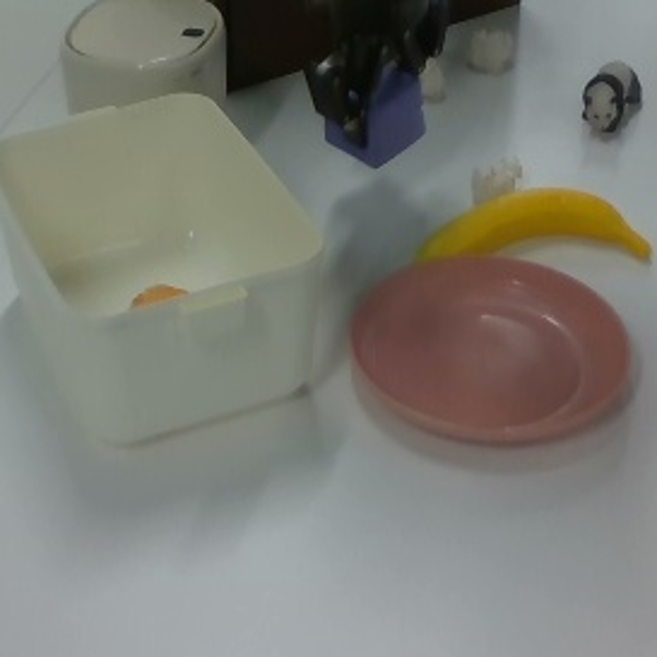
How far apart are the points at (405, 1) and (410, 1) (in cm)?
0.5
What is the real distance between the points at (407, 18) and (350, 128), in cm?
11.7
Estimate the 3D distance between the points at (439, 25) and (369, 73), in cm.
8.1
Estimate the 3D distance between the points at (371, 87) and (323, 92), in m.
0.040
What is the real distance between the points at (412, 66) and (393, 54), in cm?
3.3
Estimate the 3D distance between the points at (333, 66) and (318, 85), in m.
0.019
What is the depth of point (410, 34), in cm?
112.0
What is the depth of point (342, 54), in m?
1.103
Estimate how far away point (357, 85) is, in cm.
113.2
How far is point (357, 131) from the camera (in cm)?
116.5
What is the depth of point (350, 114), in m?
1.146
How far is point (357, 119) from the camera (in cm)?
114.6
